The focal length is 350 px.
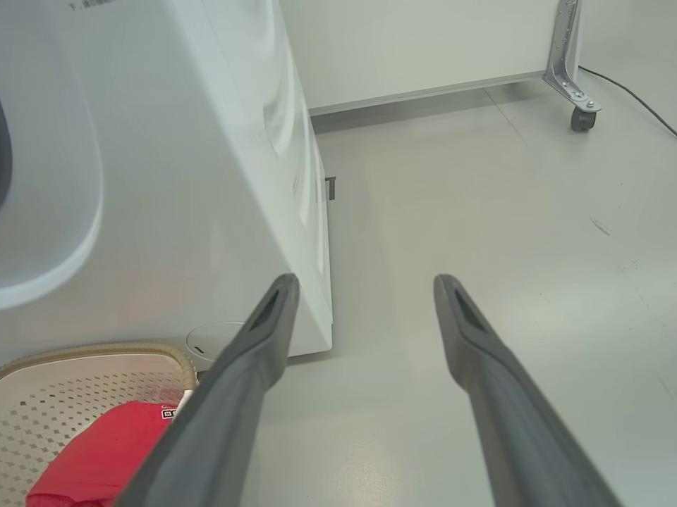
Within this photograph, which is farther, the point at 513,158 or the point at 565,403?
the point at 513,158

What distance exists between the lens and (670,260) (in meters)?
0.453

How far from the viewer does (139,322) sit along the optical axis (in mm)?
352

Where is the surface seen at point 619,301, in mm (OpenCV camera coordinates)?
(366, 61, 426)

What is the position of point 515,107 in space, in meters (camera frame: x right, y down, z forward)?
(0.424, -0.350, 0.833)

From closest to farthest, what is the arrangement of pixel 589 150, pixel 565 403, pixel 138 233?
pixel 138 233 → pixel 565 403 → pixel 589 150

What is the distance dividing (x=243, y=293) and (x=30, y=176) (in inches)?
7.07

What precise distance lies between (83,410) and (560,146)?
90.3 cm

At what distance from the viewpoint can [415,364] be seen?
0.424 meters

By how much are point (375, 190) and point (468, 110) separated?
0.371 metres

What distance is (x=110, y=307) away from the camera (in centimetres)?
33.0

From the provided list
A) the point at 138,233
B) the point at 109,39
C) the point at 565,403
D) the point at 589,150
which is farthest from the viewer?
the point at 589,150

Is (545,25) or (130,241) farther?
(545,25)

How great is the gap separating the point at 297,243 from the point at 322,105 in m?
0.592

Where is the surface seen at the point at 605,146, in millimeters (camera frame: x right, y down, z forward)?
(522, -211, 662)

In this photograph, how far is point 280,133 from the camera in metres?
0.365

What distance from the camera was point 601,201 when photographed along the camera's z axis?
0.559 metres

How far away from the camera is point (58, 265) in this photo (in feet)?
1.000

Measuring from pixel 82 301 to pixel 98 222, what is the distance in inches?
3.90

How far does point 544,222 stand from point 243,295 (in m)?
0.485

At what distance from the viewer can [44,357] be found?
0.362m

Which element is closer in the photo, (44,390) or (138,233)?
(138,233)

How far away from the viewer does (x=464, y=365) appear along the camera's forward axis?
0.267 ft
